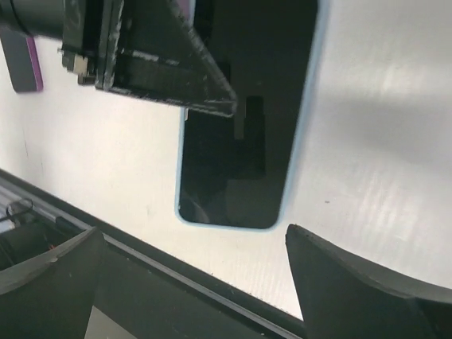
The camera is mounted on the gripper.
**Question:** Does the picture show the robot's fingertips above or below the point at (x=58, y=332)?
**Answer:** above

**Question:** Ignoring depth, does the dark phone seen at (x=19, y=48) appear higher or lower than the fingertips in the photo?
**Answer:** higher

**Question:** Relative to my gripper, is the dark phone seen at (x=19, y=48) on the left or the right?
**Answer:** left

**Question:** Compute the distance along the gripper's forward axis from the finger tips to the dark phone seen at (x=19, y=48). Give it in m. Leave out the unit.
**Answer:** 0.315

